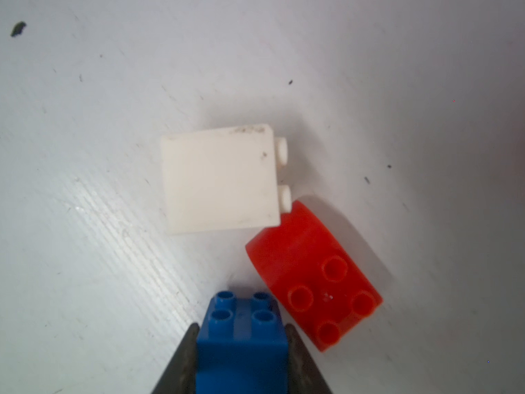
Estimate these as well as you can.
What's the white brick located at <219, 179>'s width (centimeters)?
Around 4.0 cm.
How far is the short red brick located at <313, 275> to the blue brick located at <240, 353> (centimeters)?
Around 3.8 cm.
